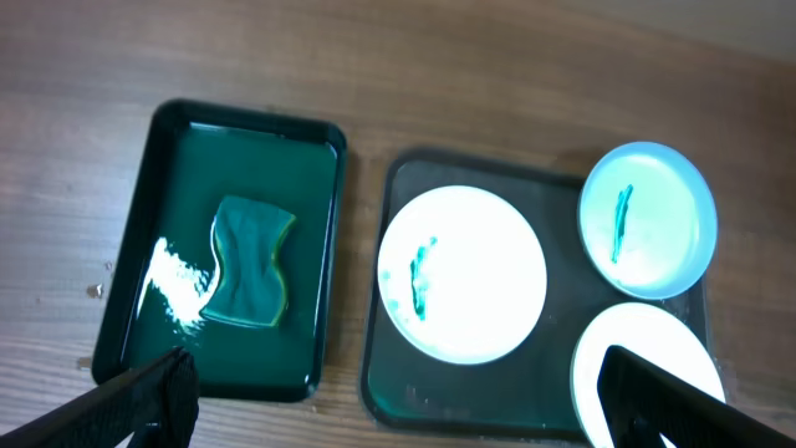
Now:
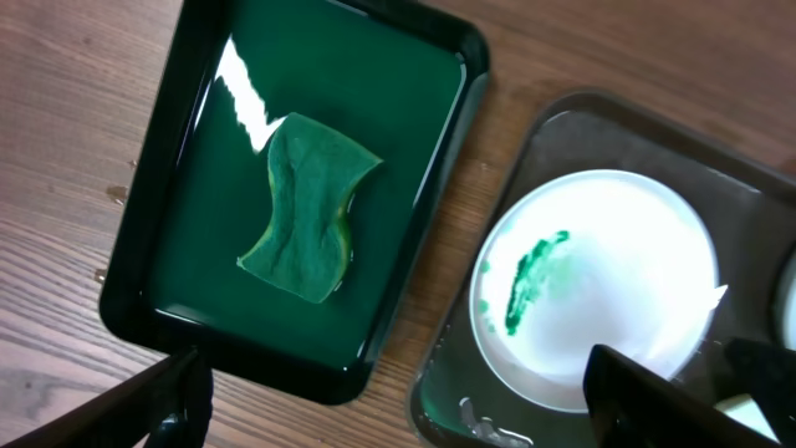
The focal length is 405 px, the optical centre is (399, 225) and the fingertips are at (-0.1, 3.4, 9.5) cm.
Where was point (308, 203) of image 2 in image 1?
[248, 252]
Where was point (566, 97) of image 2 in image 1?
[403, 154]
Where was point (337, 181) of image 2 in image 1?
[266, 233]
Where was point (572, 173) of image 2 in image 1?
[420, 194]
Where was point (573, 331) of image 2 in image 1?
[461, 303]
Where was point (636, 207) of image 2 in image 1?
[469, 207]
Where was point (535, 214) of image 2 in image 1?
[407, 227]
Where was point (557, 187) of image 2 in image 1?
[414, 205]
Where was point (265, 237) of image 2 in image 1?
[221, 285]
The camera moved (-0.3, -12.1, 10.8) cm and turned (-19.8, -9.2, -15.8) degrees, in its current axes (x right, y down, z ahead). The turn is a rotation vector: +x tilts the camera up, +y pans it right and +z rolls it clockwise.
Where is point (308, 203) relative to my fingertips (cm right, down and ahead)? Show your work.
Match in image 1: (248, 252)
Lens distortion: small
With the camera's turn undone = (248, 252) rotated by (19.8, 9.2, 15.8) degrees = (330, 78)
Shift in y = 78 - 203 = -125 px
Pixels from centre = 78 - 225 = -147 px
Depth = (focal length * move down - pixels from centre * move ahead) / shift = (405 * (-12.1) - (-147) * 10.8) / (-125) = (-4900.5 - (-1587.6)) / (-125) = -3312.9 / (-125) = 26.5 cm
Right of the camera = (x - centre x) * depth / focal length = (308 - 399) * 26.5 / 405 = -6.0 cm
Down from the camera = (y - centre y) * depth / focal length = (203 - 225) * 26.5 / 405 = -1.4 cm
From the fingertips = (right, down, depth) - fingertips = (-6.0, -1.4, 26.5) - (-0.1, 3.4, 9.5) = (-5.9, -4.8, 17.0) cm
If I closed now, would that point be between the fingertips? no
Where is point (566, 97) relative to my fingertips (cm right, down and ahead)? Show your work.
Match in image 1: (403, 154)
Lens distortion: small
With the camera's turn undone = (403, 154) rotated by (19.8, 9.2, 15.8) degrees = (517, 7)
Shift in y = 7 - 97 = -90 px
Pixels from centre = 7 - 225 = -218 px
Depth = (focal length * move down - pixels from centre * move ahead) / shift = (405 * (-12.1) - (-218) * 10.8) / (-90) = (-4900.5 - (-2354.4)) / (-90) = -2546.1 / (-90) = 28.3 cm
Right of the camera = (x - centre x) * depth / focal length = (566 - 399) * 28.3 / 405 = 11.7 cm
Down from the camera = (y - centre y) * depth / focal length = (97 - 225) * 28.3 / 405 = -8.9 cm
From the fingertips = (right, down, depth) - fingertips = (11.7, -8.9, 28.3) - (-0.1, 3.4, 9.5) = (11.8, -12.3, 18.8) cm
If I closed now, would that point be between the fingertips? no
